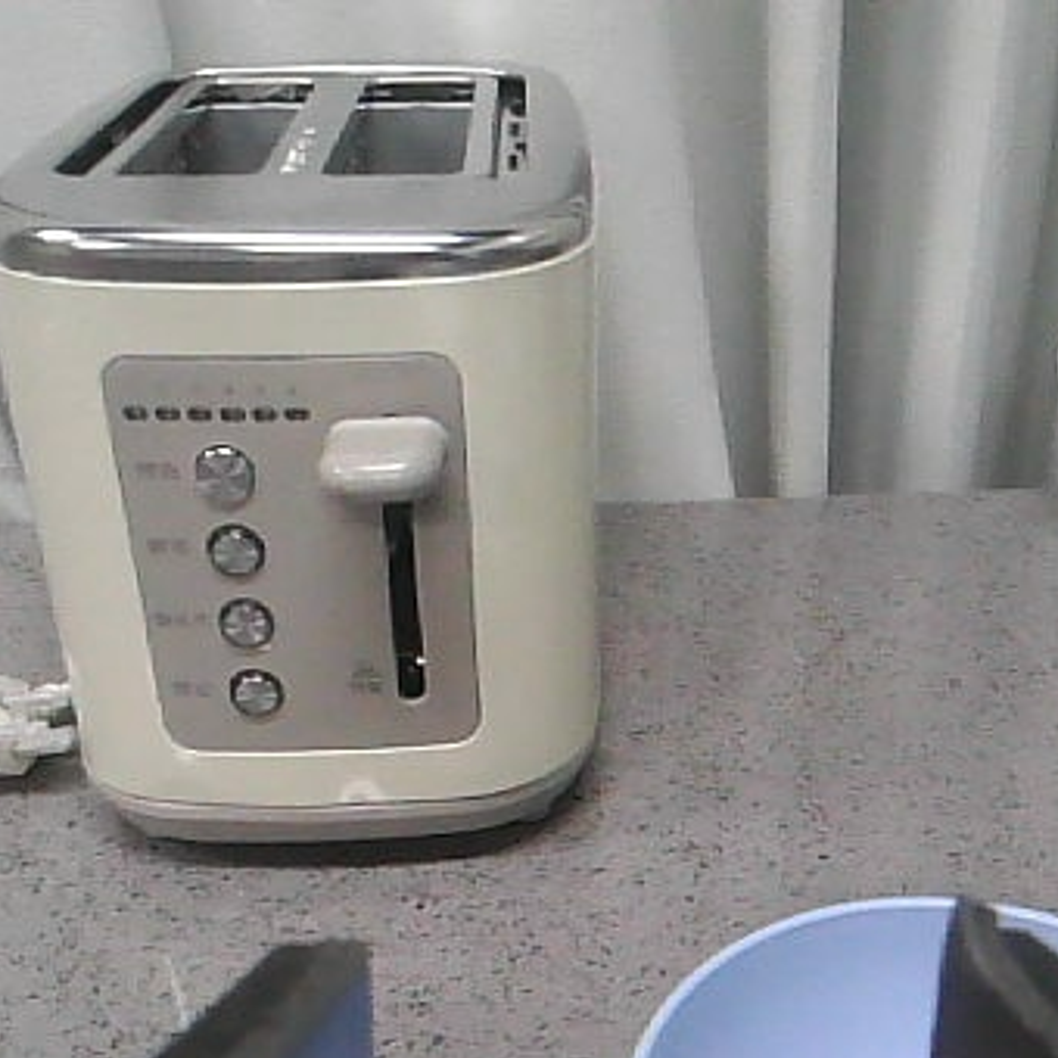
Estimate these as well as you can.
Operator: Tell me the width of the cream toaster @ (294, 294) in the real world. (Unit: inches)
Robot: Around 5.5 in, I'd say.
